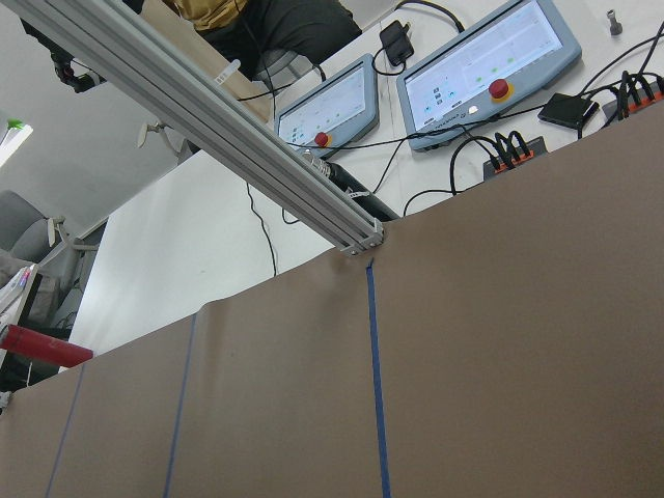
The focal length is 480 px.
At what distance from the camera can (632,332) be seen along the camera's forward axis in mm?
434

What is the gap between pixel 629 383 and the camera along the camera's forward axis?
16.48 inches

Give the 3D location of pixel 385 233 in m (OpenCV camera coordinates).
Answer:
(0.074, -0.019, 0.679)

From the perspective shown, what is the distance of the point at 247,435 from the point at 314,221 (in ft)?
1.048

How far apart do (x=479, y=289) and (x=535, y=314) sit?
7.1 centimetres

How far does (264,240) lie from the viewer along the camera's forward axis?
106.0 centimetres

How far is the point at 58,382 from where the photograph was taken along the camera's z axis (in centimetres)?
114.7

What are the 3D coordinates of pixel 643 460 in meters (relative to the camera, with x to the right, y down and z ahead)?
(0.253, 0.173, 0.388)

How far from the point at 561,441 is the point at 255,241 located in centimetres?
77.2

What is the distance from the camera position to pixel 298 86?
1.255 meters

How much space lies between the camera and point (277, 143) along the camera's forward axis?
1.761ft

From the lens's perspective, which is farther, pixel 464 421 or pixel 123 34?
pixel 464 421

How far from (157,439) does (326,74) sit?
2.929 ft

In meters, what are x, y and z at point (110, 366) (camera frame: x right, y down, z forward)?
(-0.473, 0.254, 1.019)

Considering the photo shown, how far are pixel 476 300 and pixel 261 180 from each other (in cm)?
28.4

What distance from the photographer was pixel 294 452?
61.4 centimetres

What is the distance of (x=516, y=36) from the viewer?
800mm

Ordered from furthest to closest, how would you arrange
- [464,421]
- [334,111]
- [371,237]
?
[334,111]
[371,237]
[464,421]

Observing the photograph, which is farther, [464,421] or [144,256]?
[144,256]

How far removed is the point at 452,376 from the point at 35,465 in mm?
987

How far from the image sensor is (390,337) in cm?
59.9

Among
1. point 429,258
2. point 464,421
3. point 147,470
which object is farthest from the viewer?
point 147,470

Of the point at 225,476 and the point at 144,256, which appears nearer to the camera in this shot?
the point at 225,476
